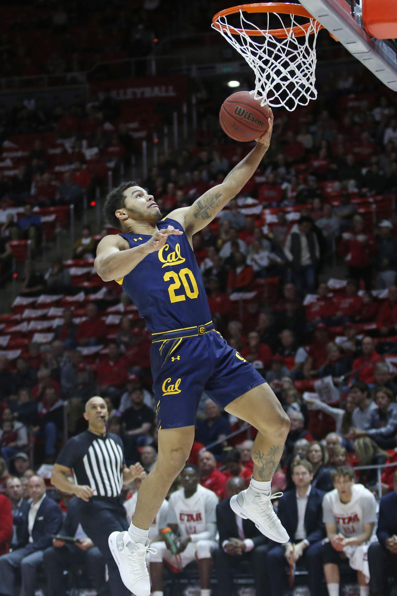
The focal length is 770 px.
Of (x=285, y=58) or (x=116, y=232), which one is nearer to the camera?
(x=285, y=58)

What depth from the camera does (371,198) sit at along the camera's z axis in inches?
536

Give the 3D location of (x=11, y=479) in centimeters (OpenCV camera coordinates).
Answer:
(-234, 227, 970)

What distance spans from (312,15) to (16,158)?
15.0 meters

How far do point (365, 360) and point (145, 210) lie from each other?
6304mm

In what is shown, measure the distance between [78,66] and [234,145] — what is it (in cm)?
679

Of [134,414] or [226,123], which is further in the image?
[134,414]

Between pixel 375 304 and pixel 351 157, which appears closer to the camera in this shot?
pixel 375 304

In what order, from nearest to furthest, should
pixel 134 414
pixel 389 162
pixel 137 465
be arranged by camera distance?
pixel 137 465 < pixel 134 414 < pixel 389 162

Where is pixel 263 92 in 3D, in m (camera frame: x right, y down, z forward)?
(0.43, -1.37, 5.15)

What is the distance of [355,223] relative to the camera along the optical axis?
12.9 meters

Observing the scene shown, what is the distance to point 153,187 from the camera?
16328 millimetres

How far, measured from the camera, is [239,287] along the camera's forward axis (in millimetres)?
12898

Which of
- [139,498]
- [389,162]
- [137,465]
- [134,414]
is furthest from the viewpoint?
[389,162]

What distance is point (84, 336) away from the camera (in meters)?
13.4

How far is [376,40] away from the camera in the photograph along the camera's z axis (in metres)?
4.97

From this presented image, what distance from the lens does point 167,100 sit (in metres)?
19.4

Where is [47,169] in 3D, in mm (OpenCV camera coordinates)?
(-3491, -2965, 17891)

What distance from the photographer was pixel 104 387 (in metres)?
11.9

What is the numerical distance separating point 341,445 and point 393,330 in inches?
118

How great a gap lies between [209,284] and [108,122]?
7675mm

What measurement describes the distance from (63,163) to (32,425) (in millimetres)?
8378

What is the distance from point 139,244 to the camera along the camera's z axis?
16.2ft
